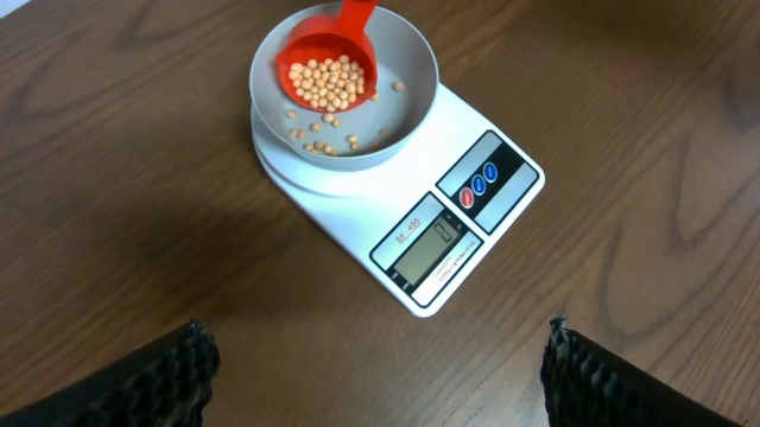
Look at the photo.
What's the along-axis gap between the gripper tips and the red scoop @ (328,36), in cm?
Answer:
roughly 19.4 cm
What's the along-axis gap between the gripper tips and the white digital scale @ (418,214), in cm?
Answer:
roughly 18.3 cm
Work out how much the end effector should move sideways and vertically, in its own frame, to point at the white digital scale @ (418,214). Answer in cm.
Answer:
2.6 cm to the right, 5.2 cm down
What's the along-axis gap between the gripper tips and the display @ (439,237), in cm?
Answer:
roughly 17.4 cm
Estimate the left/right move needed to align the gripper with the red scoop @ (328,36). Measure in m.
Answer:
0.034 m to the left
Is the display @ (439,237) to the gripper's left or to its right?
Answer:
right
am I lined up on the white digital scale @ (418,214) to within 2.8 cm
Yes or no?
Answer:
no
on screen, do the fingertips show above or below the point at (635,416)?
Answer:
above
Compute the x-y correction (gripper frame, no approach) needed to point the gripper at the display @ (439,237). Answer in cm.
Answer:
4.1 cm to the right, 6.7 cm down
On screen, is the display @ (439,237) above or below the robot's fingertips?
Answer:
above
